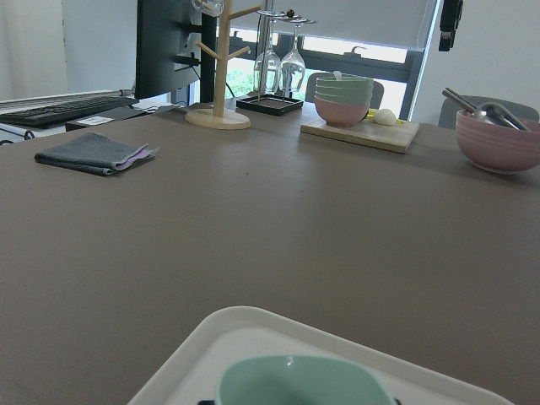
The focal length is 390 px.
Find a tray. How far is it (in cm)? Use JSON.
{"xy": [271, 105], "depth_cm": 112.4}
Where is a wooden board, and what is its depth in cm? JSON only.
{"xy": [394, 138], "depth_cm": 87.9}
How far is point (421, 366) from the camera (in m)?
0.277
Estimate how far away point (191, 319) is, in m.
0.294
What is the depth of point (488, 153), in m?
0.749
